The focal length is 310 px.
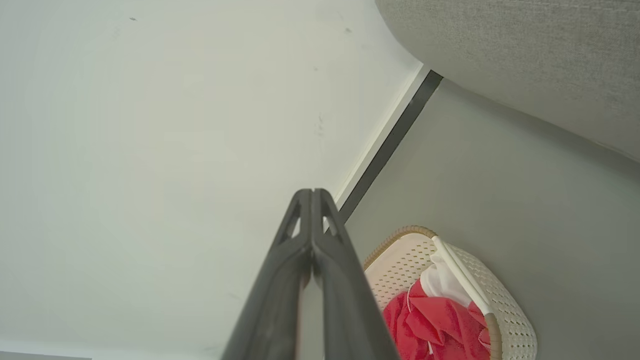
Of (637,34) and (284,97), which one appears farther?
(284,97)

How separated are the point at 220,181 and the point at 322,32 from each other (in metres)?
0.385

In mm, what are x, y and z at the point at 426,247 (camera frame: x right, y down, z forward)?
(161, 103, 458)

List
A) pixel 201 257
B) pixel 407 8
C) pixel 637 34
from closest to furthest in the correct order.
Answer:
pixel 637 34, pixel 407 8, pixel 201 257

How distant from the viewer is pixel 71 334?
862mm

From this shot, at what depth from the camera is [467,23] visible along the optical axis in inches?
10.60

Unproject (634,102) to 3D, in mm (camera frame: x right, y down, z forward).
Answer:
(187, -47, 173)

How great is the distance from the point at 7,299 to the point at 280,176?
77.9 centimetres

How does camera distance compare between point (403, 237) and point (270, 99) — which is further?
point (270, 99)

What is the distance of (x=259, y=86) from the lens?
0.615 meters

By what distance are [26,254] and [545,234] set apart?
104.4 cm

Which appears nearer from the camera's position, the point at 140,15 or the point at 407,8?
the point at 407,8

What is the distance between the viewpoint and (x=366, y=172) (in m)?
0.764

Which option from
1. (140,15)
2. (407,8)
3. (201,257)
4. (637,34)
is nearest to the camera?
(637,34)

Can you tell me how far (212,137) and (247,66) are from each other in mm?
165

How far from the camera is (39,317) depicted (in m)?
0.803

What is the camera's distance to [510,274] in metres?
0.430

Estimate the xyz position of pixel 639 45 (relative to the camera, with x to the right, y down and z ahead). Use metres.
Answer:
(0.159, -0.068, 0.144)

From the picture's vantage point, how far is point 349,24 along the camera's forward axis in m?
0.590

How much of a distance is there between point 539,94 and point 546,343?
0.311 m

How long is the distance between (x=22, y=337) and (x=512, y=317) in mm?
1215

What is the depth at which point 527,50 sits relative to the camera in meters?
0.224

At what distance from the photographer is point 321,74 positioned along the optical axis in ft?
2.057
